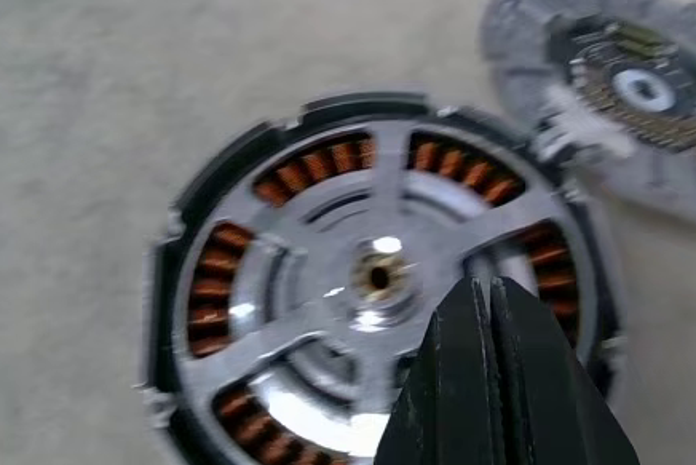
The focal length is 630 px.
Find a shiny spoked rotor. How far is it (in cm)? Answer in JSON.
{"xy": [312, 259], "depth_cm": 11.6}
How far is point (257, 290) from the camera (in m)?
0.115
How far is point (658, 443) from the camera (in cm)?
13.5
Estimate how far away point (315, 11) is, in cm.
19.4
